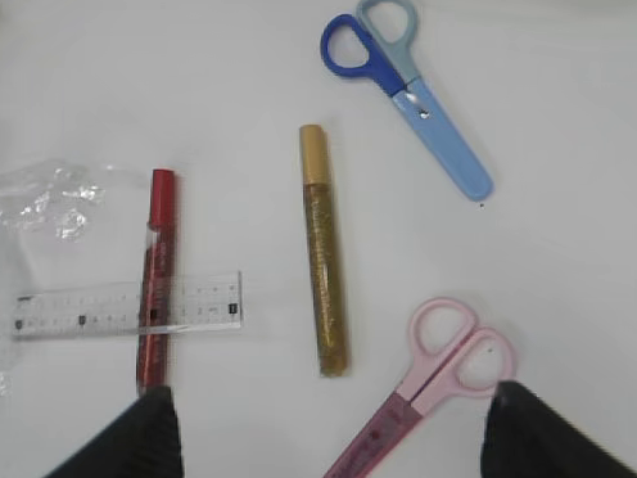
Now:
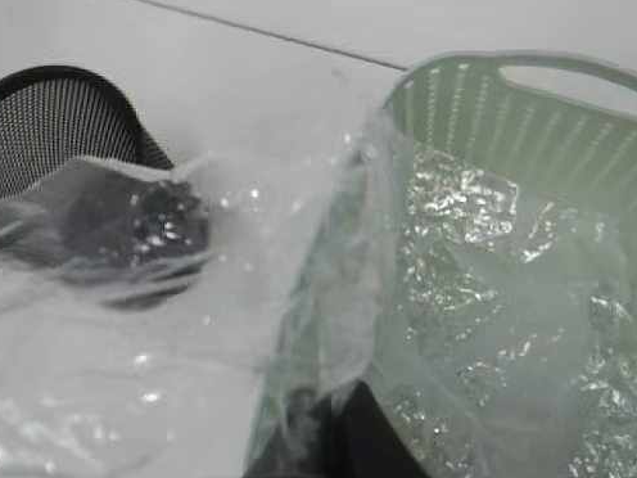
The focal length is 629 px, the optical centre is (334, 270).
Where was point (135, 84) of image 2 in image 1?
out of view
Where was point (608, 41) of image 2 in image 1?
out of view
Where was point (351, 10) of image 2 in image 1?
out of view
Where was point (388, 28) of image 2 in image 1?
out of view
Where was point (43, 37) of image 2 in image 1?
out of view
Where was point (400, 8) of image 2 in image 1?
out of view
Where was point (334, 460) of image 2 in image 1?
on the gripper
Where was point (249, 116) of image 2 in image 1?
out of view
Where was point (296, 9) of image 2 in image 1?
out of view
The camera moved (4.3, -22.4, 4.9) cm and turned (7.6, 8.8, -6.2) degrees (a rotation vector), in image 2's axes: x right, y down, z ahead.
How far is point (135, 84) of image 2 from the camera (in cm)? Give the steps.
In image 1: out of view, so can't triangulate
Estimated depth ≈ 37.1 cm
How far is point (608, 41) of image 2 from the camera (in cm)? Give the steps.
In image 1: out of view, so can't triangulate
Estimated depth ≈ 33.9 cm
